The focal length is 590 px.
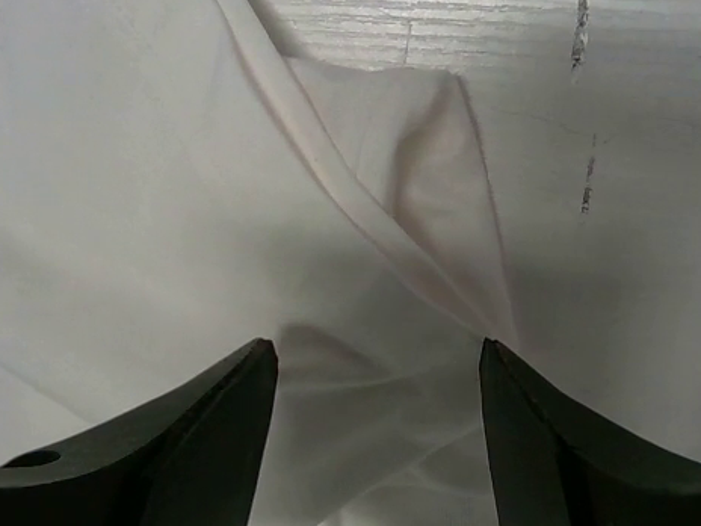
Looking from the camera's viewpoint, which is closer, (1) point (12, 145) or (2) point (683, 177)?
(2) point (683, 177)

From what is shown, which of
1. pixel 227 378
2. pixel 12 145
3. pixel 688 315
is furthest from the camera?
pixel 12 145

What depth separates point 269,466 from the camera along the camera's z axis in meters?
0.169

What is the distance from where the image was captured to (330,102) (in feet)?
0.460

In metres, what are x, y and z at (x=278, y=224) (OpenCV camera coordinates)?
(-0.017, -0.009, 0.149)

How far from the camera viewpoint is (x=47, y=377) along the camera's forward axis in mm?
177

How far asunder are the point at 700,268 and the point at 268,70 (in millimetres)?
112

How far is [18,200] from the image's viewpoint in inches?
6.74

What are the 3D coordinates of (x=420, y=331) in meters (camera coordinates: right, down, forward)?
(0.018, 0.017, 0.148)

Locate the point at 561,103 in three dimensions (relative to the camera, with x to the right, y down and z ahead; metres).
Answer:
(0.047, -0.036, 0.129)

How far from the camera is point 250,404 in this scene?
0.406 ft

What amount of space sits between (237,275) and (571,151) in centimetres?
9.0

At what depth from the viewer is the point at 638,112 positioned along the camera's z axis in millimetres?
126

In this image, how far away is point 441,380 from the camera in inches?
5.99

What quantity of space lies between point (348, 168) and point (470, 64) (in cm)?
3.6

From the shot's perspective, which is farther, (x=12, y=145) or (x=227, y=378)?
(x=12, y=145)

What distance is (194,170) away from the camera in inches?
6.13

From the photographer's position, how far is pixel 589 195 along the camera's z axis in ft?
0.440

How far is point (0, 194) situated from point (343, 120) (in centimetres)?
10.0

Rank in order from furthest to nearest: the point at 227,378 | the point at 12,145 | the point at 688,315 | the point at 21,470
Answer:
1. the point at 12,145
2. the point at 688,315
3. the point at 227,378
4. the point at 21,470

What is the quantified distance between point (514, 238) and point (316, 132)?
53 millimetres

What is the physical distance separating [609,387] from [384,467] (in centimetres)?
6.5

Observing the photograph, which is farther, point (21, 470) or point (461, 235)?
point (461, 235)
